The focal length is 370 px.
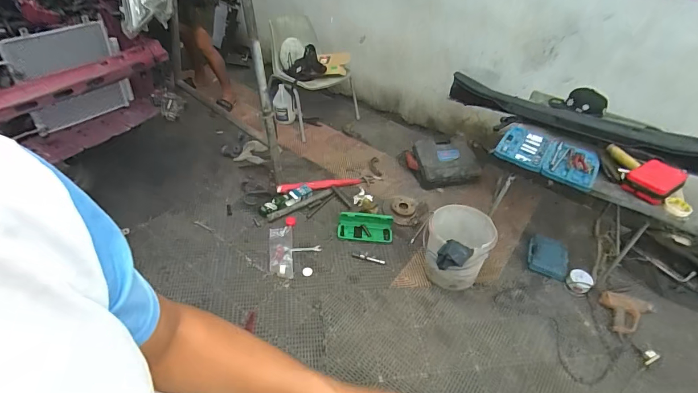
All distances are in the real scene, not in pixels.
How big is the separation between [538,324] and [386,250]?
0.770 meters

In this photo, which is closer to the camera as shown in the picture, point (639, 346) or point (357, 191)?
point (639, 346)

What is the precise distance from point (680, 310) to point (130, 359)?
234.4 centimetres

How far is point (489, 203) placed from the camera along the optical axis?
7.274 ft

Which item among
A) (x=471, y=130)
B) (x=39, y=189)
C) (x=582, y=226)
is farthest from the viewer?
(x=471, y=130)

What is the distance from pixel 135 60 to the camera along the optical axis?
1.637 metres

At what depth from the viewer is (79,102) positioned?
1643mm

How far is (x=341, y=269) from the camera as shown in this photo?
1841mm

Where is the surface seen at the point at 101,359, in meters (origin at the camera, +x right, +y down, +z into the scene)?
(-0.152, 0.099, 0.226)

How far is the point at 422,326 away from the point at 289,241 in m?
0.779

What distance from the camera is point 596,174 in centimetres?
149.3

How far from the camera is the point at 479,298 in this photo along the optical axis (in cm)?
176.4

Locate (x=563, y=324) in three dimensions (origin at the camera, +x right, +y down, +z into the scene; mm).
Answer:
(924, 553, 1596)

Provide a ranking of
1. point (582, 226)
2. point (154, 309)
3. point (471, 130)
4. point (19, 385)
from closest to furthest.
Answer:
1. point (19, 385)
2. point (154, 309)
3. point (582, 226)
4. point (471, 130)

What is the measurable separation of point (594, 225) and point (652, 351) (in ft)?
2.519

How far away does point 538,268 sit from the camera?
1907 mm

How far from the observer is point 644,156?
1.567 meters

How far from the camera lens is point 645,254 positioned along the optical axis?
6.315ft

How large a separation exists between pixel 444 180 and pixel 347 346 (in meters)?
1.197

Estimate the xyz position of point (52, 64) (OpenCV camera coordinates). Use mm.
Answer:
(-1163, -519, 1454)

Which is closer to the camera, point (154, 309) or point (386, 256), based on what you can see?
point (154, 309)

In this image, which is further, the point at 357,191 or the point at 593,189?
the point at 357,191

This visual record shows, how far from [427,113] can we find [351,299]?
166.3 cm
